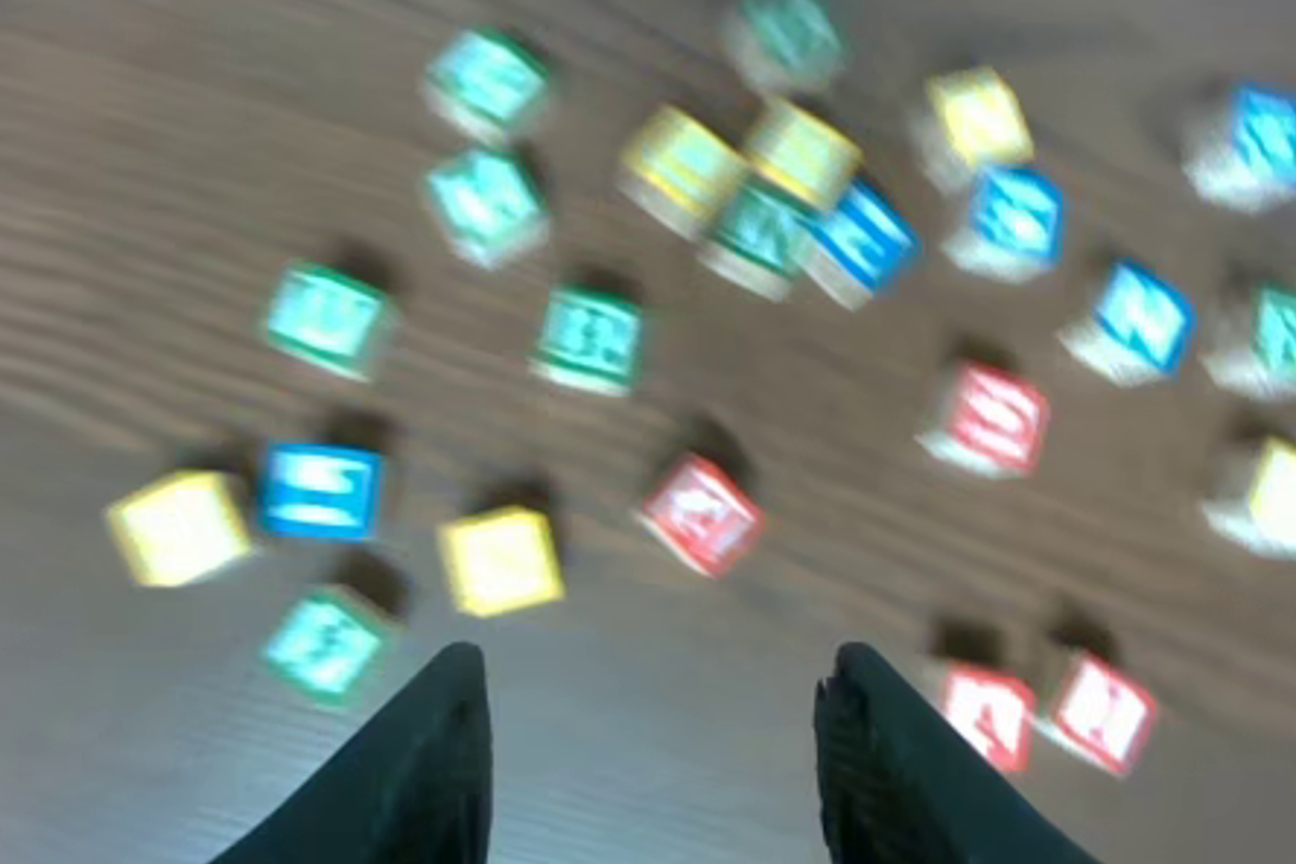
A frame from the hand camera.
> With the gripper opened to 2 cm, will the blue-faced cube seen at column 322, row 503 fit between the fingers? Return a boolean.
False
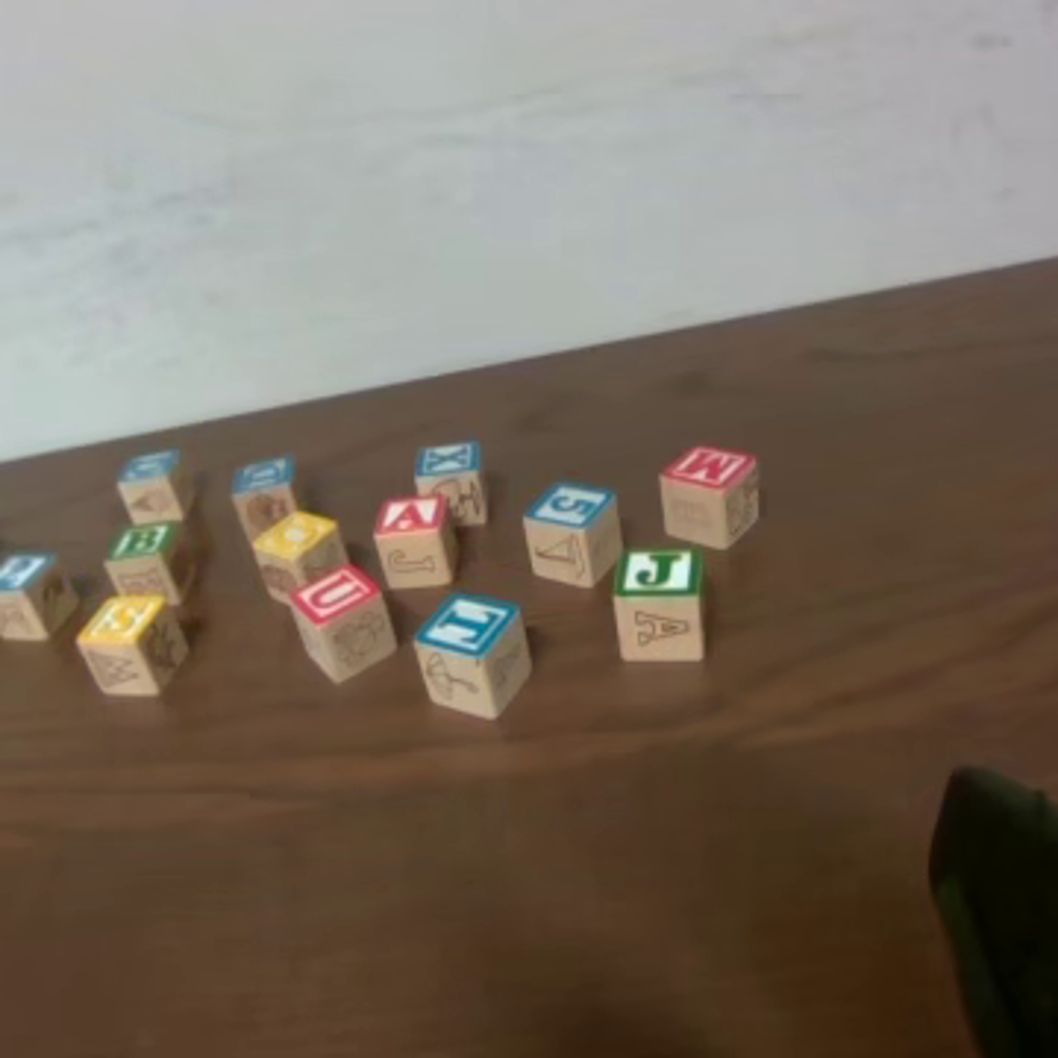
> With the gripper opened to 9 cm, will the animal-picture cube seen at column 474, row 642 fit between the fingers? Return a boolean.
True
